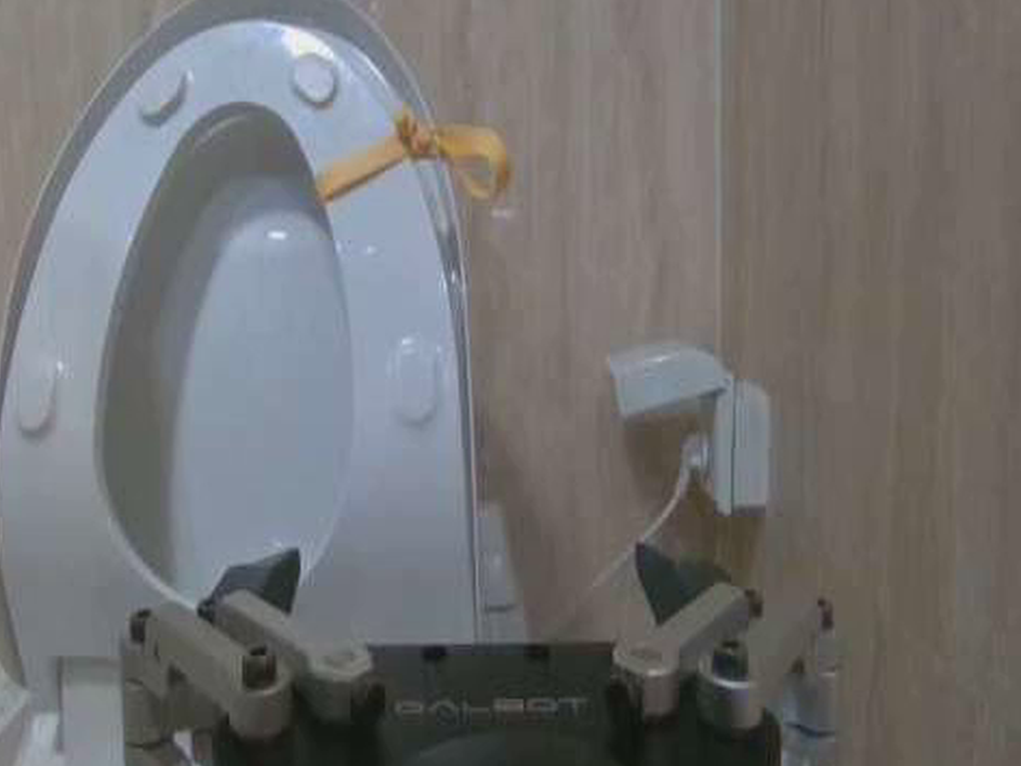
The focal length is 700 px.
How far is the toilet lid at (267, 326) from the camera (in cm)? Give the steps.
True size ≈ 33.9 cm
Opposite edges: (5, 344), (461, 314)
Apparent size = √((461 − 5)² + (344 − 314)²) = 457 px
Distance = focal length × true size ÷ apparent size = 700 × 33.9 ÷ 457 = 51.9 cm
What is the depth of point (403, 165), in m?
0.49
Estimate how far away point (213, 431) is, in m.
0.56
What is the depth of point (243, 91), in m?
0.52
